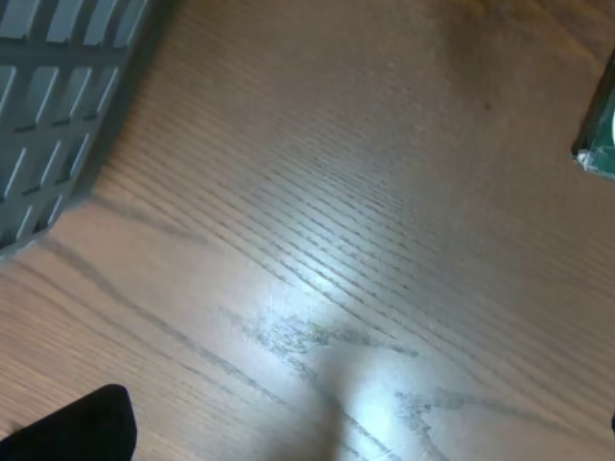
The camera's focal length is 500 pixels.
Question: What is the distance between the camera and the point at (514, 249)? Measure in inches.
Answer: 10.5

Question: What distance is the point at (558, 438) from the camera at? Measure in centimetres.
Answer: 28.5

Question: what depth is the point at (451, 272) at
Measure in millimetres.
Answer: 278

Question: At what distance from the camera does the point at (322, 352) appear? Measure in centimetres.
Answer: 31.1

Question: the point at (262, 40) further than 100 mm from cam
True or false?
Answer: True.

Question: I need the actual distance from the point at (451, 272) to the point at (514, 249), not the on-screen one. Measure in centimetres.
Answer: 3.7

